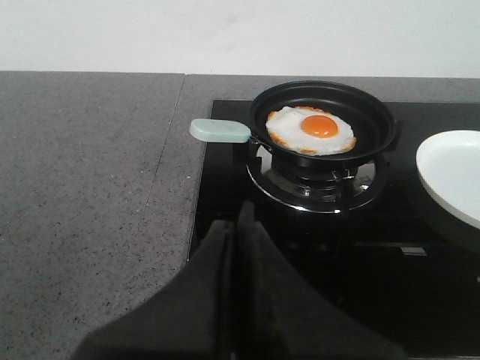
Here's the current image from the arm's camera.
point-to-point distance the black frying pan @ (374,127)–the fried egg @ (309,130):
8.1 centimetres
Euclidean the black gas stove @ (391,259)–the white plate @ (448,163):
18.9 centimetres
